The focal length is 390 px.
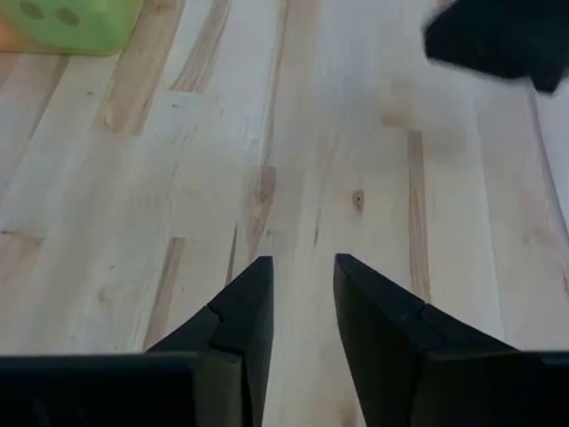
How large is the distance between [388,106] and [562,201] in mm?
144

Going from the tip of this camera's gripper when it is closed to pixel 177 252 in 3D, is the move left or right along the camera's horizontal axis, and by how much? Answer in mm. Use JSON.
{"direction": "left", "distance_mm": 80}

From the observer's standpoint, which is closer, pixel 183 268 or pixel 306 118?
pixel 183 268

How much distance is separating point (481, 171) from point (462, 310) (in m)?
0.108

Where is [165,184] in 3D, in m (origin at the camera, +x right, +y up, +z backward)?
(-0.088, 0.021, -0.281)

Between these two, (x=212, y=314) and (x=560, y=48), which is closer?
(x=212, y=314)

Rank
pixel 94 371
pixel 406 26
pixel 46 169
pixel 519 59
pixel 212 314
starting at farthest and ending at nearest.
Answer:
pixel 406 26
pixel 46 169
pixel 519 59
pixel 212 314
pixel 94 371

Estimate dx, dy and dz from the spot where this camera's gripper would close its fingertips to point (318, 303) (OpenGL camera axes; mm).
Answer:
(14, -39, -136)

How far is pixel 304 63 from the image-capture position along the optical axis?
13.16 inches

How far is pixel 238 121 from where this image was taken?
307 millimetres

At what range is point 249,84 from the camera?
12.74 inches

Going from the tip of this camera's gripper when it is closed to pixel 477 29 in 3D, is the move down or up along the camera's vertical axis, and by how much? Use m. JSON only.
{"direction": "up", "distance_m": 0.108}

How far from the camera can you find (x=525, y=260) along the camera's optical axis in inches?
10.22

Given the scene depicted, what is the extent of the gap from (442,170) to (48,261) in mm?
287

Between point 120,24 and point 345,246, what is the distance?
26.4cm

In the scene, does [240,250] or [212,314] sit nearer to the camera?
[212,314]

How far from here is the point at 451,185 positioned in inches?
11.17

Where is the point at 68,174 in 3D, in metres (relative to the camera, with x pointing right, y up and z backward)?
(-0.163, 0.029, -0.283)

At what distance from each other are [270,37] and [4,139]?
0.239 metres

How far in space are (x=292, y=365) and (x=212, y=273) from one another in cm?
7.7

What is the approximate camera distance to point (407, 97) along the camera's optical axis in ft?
1.046

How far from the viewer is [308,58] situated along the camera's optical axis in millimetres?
337

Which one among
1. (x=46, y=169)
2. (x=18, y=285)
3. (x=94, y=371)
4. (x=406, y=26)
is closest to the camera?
(x=94, y=371)

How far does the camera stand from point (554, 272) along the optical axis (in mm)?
256

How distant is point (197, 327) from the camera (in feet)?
0.214

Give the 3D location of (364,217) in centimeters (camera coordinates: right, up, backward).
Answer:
(5.6, -0.3, -27.2)

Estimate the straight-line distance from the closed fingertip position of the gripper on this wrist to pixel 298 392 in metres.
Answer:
0.142
